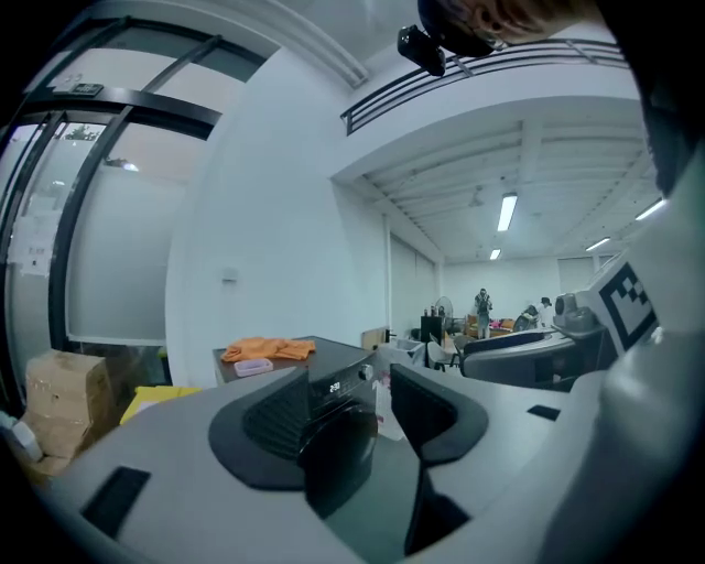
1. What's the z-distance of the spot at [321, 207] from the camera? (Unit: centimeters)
The camera is separated from the spot at [321, 207] by 153.9 centimeters.
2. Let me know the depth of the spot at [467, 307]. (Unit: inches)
Along the camera's viewing axis, the spot at [467, 307] is 162.3 inches out.
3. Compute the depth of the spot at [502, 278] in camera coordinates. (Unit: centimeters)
Relative to the camera, the spot at [502, 278] sits at a depth of 366.0 centimeters.
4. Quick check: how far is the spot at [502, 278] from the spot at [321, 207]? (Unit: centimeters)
Measured in 3D, the distance from the spot at [502, 278] to the spot at [321, 207] is 500.2 centimeters.
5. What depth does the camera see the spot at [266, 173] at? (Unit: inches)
The distance between the lens and the spot at [266, 173] is 43.6 inches.
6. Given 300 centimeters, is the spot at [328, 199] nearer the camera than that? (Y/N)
Y
